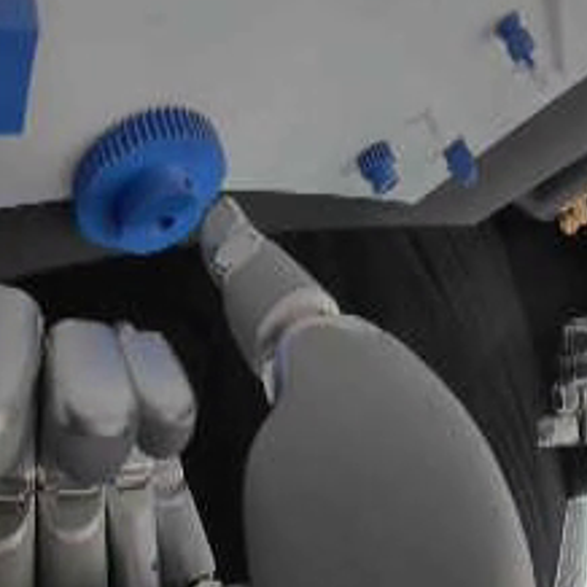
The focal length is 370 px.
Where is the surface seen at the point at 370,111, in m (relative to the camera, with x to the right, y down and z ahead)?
(0.040, -0.074, 0.180)

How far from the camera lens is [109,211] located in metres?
0.125

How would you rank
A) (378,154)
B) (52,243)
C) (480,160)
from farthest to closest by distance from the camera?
(480,160) → (378,154) → (52,243)

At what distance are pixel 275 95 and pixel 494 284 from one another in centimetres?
229.7

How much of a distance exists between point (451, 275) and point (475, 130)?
4.827ft

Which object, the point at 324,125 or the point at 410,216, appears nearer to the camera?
the point at 324,125

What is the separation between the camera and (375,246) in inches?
47.26

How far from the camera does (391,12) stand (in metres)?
0.124

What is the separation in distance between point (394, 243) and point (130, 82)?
1.278m

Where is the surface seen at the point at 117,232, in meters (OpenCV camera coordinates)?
(-0.066, -0.020, 0.128)

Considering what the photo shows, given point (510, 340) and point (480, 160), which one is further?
point (510, 340)

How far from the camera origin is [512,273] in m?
2.549

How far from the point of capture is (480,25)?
148 mm

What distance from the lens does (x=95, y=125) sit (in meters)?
0.104

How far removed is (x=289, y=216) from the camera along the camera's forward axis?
0.274m

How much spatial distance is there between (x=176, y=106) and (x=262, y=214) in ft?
0.427

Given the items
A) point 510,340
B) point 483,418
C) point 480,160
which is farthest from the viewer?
point 510,340

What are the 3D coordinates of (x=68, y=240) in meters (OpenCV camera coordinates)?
(-0.107, -0.024, 0.156)

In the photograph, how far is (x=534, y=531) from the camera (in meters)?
1.567

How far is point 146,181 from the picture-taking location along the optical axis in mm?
118

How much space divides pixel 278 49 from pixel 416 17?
58mm

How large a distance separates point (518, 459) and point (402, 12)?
6.592ft

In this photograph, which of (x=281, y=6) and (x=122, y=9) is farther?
(x=281, y=6)
